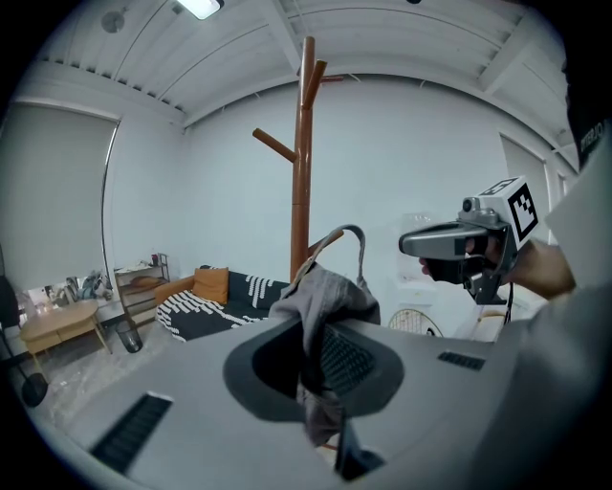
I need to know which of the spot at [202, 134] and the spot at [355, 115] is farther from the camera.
the spot at [202, 134]
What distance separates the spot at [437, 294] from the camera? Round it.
26 in
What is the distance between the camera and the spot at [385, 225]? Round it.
37 in
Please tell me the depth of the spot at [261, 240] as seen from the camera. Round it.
48 in
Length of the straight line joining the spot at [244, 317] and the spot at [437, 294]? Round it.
53 in
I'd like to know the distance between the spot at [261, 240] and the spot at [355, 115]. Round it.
52 in
